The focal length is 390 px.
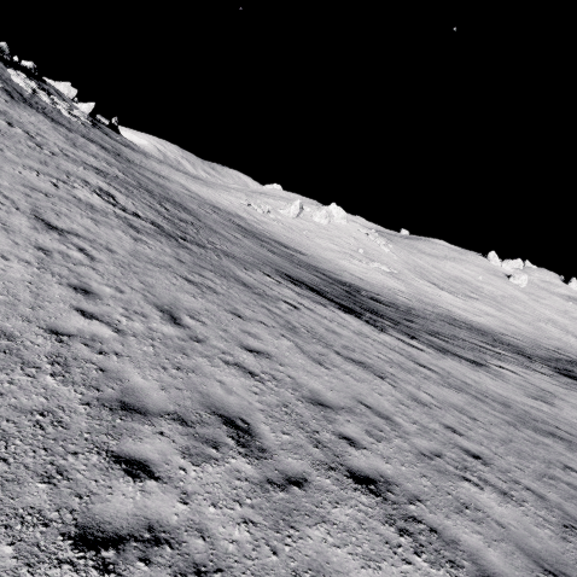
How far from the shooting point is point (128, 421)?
18.0ft

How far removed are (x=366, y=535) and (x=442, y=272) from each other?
6028 centimetres

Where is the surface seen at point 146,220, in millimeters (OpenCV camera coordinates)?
(-6554, -3138, 17944)

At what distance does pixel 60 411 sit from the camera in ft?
16.9

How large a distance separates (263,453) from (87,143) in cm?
3488

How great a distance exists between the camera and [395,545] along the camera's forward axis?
5.29m

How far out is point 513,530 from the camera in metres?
6.74

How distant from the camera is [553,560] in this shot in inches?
250

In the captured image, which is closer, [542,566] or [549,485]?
[542,566]

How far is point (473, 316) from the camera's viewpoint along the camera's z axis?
41406 mm

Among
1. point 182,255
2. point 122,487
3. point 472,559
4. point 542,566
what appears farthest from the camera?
point 182,255

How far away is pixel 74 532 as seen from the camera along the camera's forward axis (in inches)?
148

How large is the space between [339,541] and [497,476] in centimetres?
542

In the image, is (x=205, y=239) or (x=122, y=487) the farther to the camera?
(x=205, y=239)

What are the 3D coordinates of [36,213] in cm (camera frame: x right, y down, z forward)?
(-789, -235, 1217)

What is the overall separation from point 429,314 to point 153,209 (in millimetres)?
23069

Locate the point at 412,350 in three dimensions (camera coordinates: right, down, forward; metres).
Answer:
(5.37, 2.71, 16.70)

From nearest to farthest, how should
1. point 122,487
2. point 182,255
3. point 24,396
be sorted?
point 122,487
point 24,396
point 182,255

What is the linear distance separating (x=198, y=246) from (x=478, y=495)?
14.1 metres

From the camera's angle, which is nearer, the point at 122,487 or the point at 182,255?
the point at 122,487

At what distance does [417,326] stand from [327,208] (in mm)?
33317

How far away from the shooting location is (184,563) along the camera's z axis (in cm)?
389

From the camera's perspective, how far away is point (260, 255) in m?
23.3
